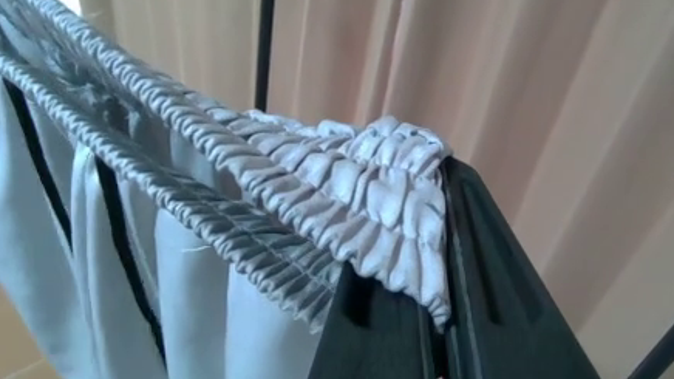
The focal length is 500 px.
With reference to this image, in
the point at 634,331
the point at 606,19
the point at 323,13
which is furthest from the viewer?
the point at 323,13

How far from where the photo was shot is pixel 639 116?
0.602m

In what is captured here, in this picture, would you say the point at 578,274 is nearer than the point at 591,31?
No

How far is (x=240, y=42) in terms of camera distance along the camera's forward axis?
1.125 meters

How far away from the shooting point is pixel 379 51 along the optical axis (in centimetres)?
85.5

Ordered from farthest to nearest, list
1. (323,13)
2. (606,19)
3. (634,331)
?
(323,13), (634,331), (606,19)

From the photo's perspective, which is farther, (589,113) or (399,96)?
(399,96)

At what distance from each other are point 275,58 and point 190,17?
1.048ft

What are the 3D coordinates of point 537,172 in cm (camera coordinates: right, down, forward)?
(30.9, -2.6, 74.7)

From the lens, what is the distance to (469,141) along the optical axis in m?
0.809

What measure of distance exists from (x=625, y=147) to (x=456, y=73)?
0.889ft

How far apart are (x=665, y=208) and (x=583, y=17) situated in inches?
10.96

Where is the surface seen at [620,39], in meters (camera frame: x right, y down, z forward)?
(0.341, -0.181, 0.570)

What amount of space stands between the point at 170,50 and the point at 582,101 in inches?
41.61

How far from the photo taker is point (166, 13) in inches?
49.93

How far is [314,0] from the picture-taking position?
3.051 feet

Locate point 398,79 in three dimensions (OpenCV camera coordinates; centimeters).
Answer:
(10.7, -18.7, 85.3)

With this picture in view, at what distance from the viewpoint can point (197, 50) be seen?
4.125ft

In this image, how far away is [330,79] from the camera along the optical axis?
1.009 metres

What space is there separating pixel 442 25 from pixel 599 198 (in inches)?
13.95

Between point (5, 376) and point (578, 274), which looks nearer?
point (578, 274)

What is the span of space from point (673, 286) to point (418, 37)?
0.532m

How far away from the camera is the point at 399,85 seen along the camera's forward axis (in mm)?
862
